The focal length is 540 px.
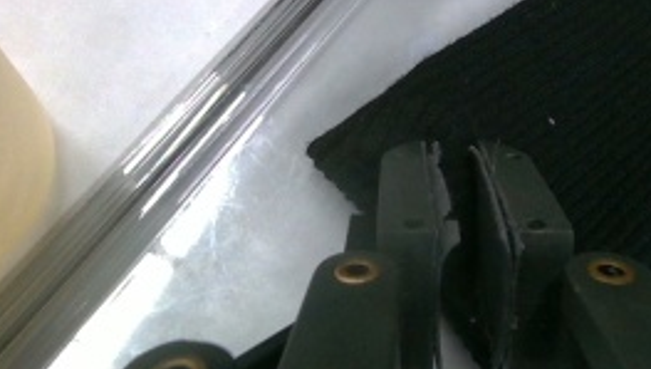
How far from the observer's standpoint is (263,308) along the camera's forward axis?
0.381 feet

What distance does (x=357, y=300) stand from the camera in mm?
66

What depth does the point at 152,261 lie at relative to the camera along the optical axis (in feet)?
0.382

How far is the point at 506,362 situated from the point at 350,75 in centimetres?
7.9

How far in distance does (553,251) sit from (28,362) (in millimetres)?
97

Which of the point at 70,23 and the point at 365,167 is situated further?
the point at 70,23

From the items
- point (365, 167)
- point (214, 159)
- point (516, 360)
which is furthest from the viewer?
point (214, 159)

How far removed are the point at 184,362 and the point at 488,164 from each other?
5.6 centimetres

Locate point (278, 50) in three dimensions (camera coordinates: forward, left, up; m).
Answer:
(0.132, 0.011, 0.033)

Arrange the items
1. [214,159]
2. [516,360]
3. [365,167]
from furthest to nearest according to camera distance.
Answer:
[214,159]
[365,167]
[516,360]

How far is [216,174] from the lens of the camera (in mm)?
123

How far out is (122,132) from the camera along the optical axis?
0.124m

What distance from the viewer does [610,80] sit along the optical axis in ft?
0.383

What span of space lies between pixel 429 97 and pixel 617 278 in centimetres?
5.4

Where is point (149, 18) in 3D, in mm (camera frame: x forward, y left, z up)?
(132, 41, 40)

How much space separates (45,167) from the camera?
11.7 centimetres

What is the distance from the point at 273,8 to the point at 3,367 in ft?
0.306

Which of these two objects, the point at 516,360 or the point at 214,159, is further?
the point at 214,159

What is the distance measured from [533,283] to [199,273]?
7.1 cm

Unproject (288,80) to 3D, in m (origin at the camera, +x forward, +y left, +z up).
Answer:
(0.130, 0.009, 0.025)

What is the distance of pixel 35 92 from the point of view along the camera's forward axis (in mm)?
124

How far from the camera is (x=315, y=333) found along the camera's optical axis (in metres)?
0.062

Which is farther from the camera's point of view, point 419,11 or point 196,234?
point 419,11
